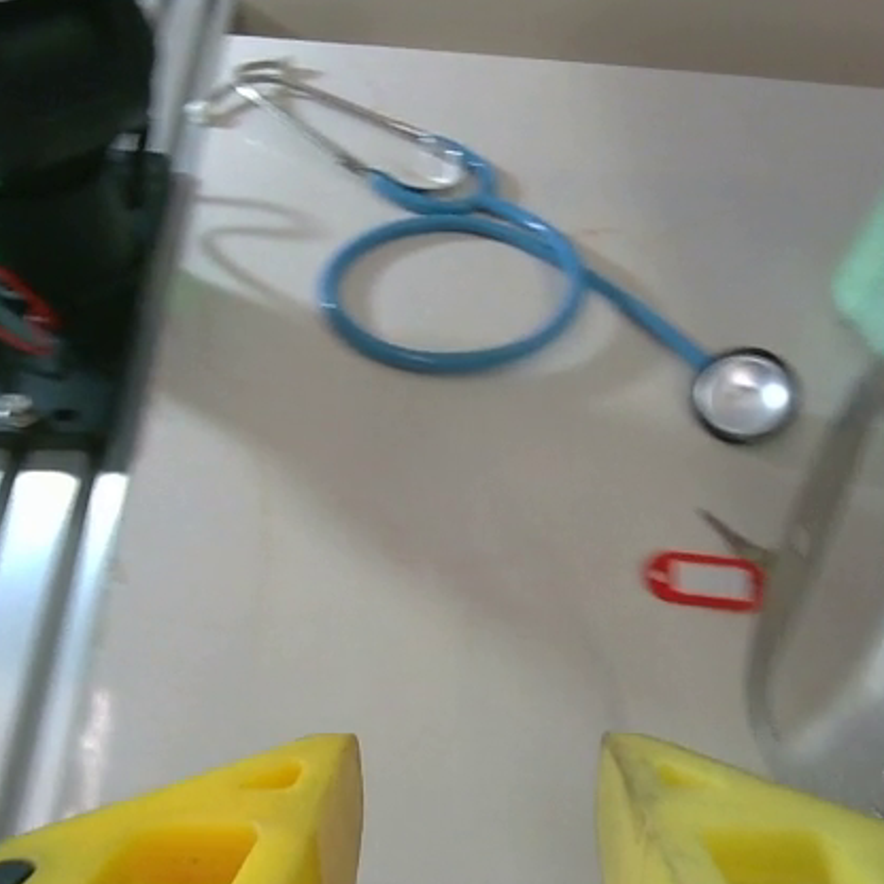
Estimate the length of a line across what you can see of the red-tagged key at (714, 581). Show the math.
Real size ≈ 4.7 cm
Opposite edges: (644, 574), (762, 587)
Apparent size = √((762 - 644)² + (587 - 574)²) = 119 px
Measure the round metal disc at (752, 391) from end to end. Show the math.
Real size ≈ 4.4 cm
Opposite edges: (699, 418), (790, 373)
Apparent size = √((790 - 699)² + (418 - 373)²) = 102 px
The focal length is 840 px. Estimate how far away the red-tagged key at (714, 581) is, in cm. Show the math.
Distance from the camera = focal length · real size / apparent size = 840 · 4.7 / 119 = 33.2 cm
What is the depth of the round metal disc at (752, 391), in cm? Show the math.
Distance from the camera = focal length · real size / apparent size = 840 · 4.4 / 102 = 36.2 cm
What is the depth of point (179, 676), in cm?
28.3
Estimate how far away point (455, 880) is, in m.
0.254
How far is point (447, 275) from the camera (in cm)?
42.6
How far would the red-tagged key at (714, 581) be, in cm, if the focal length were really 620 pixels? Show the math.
Distance from the camera = focal length · real size / apparent size = 620 · 4.7 / 119 = 24.5 cm
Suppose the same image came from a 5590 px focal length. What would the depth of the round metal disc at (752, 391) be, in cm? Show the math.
Distance from the camera = focal length · real size / apparent size = 5590 · 4.4 / 102 = 241.1 cm
